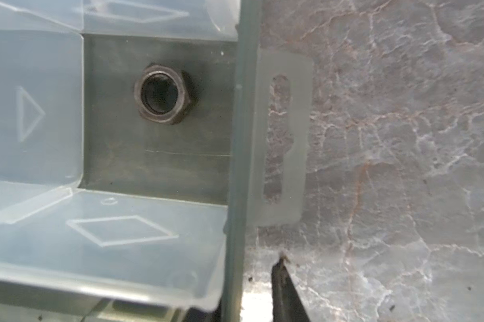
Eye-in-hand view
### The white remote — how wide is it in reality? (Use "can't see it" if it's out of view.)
can't see it

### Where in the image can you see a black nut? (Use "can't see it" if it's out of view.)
(164, 98)

